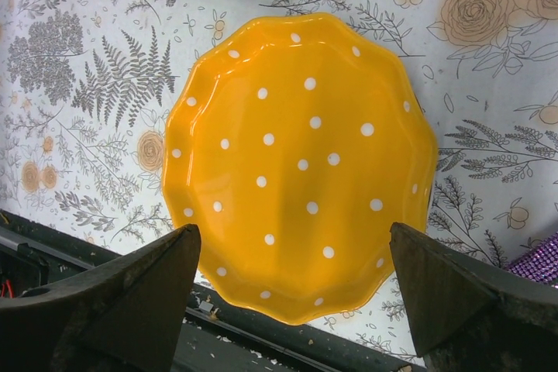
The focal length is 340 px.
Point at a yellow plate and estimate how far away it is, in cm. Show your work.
Position in the image: (301, 141)
Edges: (237, 31), (360, 305)
Apparent span = sqrt((360 - 237)^2 + (305 - 31)^2) = 300 px
Actual span: about 19.1 cm
Depth = focal length * actual span / apparent span = 340 * 19.1 / 300 = 21.6 cm
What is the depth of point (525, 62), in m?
0.195
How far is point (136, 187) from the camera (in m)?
0.338
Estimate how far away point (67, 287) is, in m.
0.079
